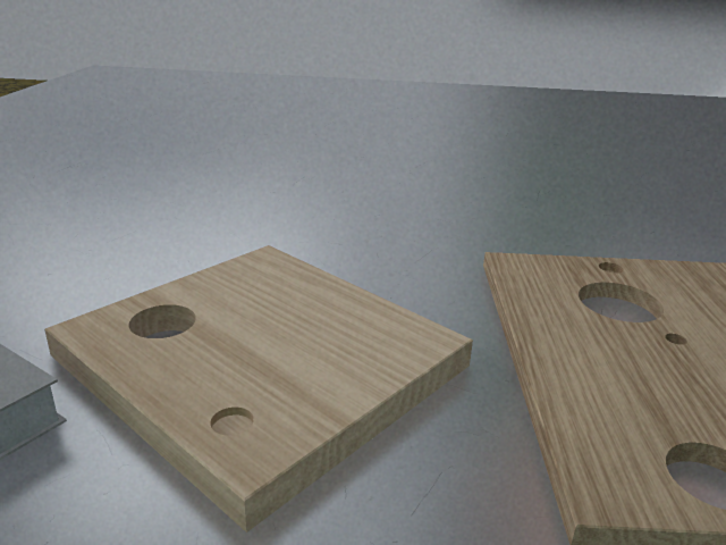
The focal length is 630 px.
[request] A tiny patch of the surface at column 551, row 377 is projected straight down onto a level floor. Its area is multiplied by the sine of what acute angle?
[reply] 90 degrees.
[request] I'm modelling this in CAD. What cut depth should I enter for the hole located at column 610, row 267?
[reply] 0.5 cm.
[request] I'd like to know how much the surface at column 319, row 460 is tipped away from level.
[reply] 90 degrees.
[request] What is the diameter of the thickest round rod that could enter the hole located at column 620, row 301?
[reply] 3.8 cm.
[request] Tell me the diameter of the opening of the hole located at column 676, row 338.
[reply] 0.9 cm.
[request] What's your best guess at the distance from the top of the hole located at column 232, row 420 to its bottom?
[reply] 0.3 cm.
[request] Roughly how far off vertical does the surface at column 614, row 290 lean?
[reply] 0 degrees.
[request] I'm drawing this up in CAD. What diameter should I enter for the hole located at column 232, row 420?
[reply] 1.4 cm.
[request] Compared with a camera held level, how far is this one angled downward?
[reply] 27 degrees.
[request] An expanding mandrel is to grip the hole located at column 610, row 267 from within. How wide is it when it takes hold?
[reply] 1.2 cm.
